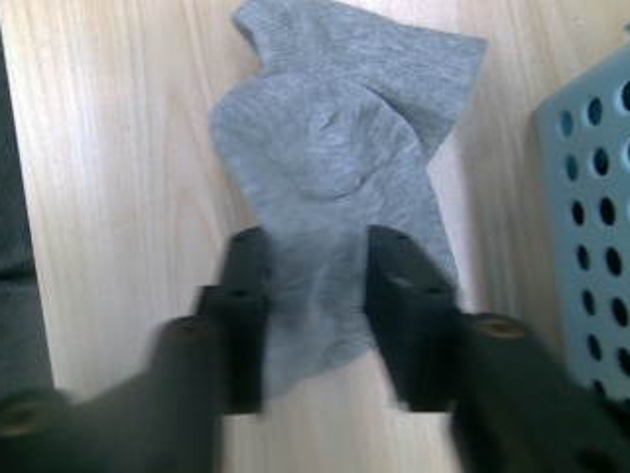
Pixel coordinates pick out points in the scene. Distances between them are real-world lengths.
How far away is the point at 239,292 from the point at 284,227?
0.169 ft

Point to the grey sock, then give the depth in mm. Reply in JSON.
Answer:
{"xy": [335, 160], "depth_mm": 135}

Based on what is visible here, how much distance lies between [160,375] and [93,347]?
139 millimetres

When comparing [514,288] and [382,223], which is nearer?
[382,223]

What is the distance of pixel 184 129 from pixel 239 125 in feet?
0.168

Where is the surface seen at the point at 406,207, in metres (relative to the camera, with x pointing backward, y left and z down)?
(-0.142, -0.029, -0.009)

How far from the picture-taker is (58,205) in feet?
0.574

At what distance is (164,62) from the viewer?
0.174 meters

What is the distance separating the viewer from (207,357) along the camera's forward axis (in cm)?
6.3

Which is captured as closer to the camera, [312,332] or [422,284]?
[422,284]

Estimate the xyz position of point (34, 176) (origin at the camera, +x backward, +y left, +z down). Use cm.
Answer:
(-17.5, 12.1, -2.6)

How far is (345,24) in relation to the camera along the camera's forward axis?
14.1cm

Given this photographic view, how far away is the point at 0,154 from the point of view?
0.266m

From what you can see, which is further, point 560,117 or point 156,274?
point 156,274

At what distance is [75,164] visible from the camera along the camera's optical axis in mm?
175

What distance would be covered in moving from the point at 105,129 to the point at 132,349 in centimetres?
9.4

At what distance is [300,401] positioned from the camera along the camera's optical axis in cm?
17.4

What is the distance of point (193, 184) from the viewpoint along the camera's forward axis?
0.571ft
